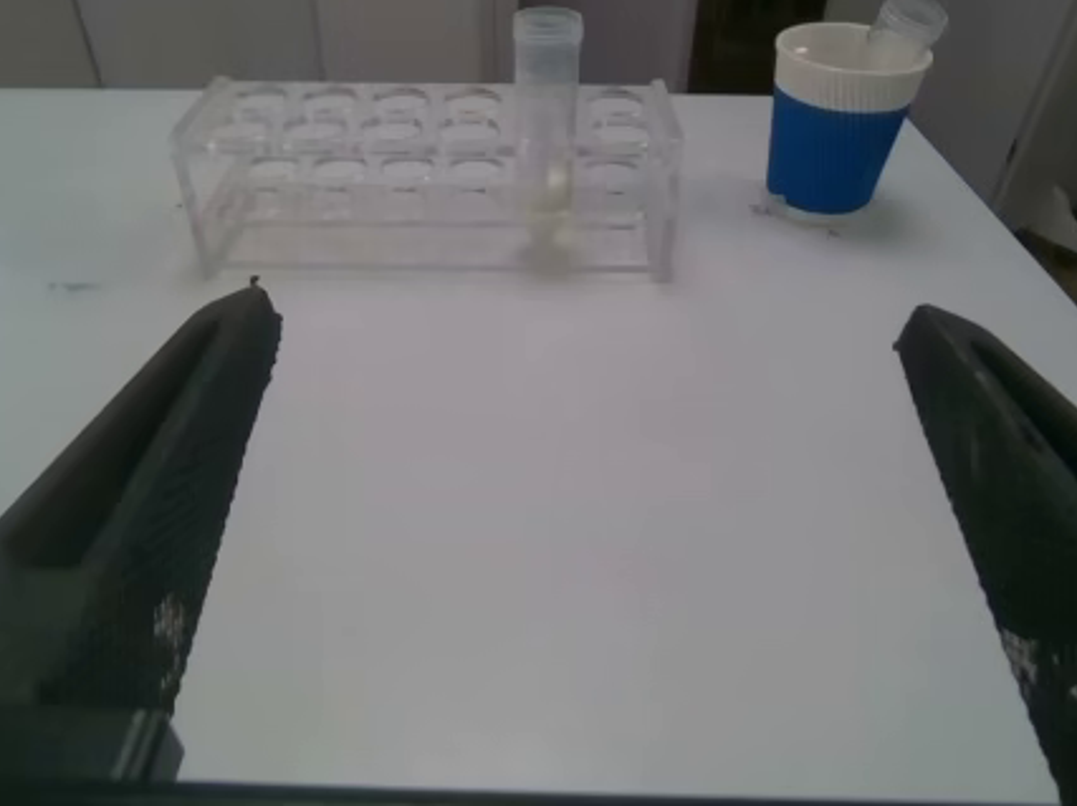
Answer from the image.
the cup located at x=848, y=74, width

6 cm

